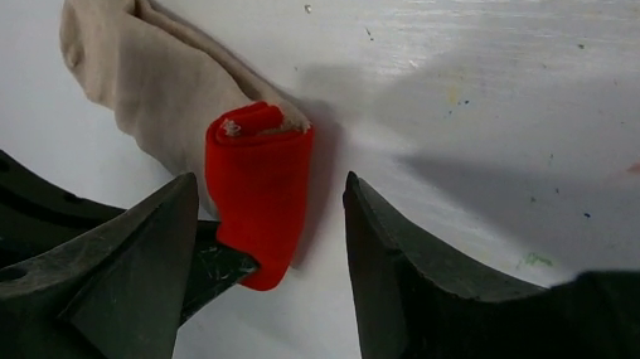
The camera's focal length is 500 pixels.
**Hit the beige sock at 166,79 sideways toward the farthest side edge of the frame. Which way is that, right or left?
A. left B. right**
B. right

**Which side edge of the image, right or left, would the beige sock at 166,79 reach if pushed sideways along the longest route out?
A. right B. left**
A. right

